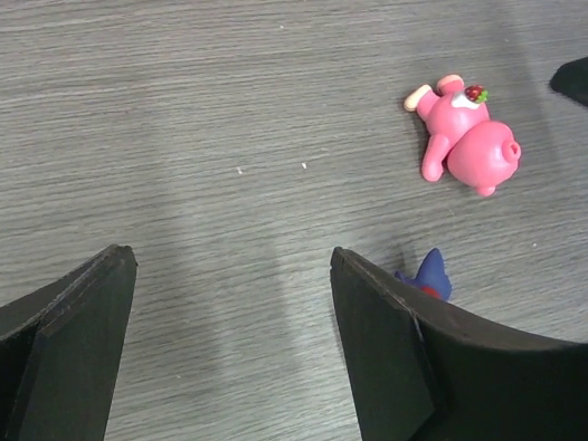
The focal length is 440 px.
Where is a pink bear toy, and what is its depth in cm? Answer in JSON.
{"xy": [480, 149], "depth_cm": 22.0}
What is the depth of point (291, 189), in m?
0.225
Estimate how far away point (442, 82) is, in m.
0.244
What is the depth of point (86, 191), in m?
0.204
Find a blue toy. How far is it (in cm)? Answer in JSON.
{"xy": [433, 280], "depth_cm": 20.3}
